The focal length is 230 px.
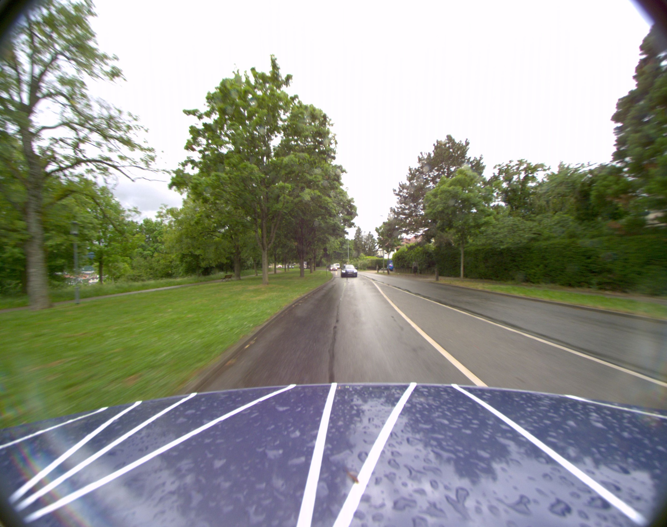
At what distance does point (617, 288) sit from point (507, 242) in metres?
6.05

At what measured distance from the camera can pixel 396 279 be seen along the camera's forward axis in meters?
22.2

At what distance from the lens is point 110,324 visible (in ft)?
20.8

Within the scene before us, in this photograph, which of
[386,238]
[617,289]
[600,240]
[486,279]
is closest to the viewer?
[617,289]

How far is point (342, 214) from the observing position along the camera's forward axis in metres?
22.3

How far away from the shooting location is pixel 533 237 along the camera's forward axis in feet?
37.8

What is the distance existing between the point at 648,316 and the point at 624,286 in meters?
4.15

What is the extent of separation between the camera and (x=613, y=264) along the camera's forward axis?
29.3 ft

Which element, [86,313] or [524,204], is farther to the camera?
[524,204]

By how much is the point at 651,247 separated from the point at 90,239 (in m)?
31.3

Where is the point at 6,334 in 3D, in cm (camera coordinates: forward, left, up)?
(575, 806, -168)

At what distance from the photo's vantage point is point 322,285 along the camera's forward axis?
16.6m

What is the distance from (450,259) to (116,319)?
2098 centimetres

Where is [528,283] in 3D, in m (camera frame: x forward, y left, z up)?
(13.10, -10.83, -1.00)

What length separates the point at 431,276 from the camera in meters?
23.5

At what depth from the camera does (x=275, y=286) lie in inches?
592

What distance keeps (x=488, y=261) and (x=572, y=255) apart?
5.72 m

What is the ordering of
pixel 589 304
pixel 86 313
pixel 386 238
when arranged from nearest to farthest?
1. pixel 589 304
2. pixel 86 313
3. pixel 386 238

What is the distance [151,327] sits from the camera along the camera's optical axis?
595 centimetres

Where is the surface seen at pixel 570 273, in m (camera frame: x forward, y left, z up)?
(10.44, -10.49, -0.33)

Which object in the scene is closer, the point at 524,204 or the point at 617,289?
the point at 617,289

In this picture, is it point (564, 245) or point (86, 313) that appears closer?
point (86, 313)

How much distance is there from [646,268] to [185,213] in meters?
25.6
